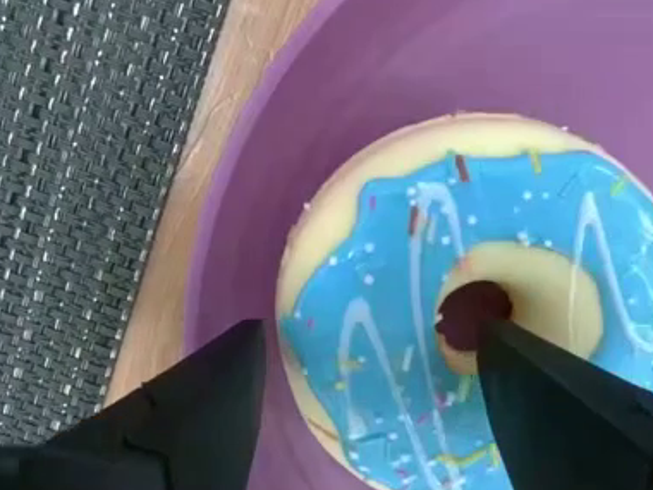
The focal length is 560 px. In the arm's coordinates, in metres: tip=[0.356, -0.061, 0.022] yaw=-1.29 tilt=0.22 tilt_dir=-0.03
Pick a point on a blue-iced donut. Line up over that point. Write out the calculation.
Blue-iced donut: pixel (485, 312)
Where the gripper would land: (376, 348)
Error right in the image ≈ 0.021 m
Error up in the image ≈ 0.007 m
Image right, in the arm's axes = (cos(yaw), sin(yaw)) = (cos(-1.29), sin(-1.29)) = (0.277, -0.961)
Image up, in the arm's axes = (-sin(yaw), cos(yaw)) = (0.961, 0.277)
Move = error right × image right + error up × image up = 0.021 × (0.277, -0.961) + 0.007 × (0.961, 0.277) = (0.013, -0.018) m
Target = tip + move = (0.356, -0.061) + (0.013, -0.018) = (0.369, -0.079) m
Length of the move = √(0.013² + (-0.018)²) = 0.022 m
Lined up before moving (within 0.02 m)? 0.022 ≥ 0.02, so no
